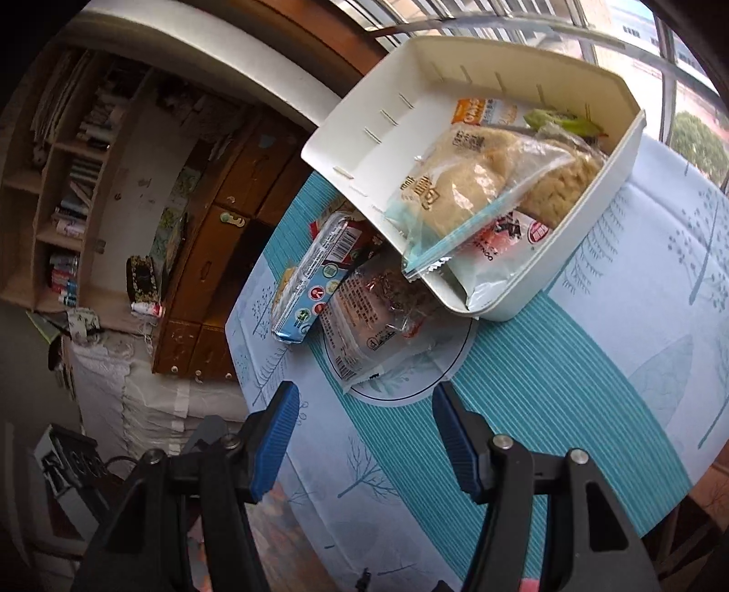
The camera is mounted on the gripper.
Tell me how far into the scene point <425, 126> sits, measured from the camera.

297 millimeters.

From this vantage point, how far off is point <212, 104>?

754 millimeters.

What distance is point <166, 449> from the camera at?

1162 millimeters.

